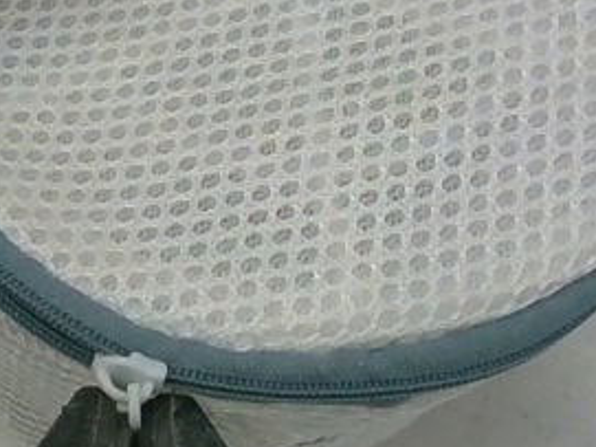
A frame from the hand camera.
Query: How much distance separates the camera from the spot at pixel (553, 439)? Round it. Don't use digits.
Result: Twenty-seven centimetres
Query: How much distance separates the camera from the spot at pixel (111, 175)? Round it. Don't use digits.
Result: Fifteen centimetres
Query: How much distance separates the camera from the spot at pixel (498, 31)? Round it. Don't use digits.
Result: Sixteen centimetres
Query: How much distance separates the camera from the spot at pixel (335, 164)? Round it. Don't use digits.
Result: Fifteen centimetres
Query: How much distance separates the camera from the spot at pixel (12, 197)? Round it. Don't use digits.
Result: Fourteen centimetres
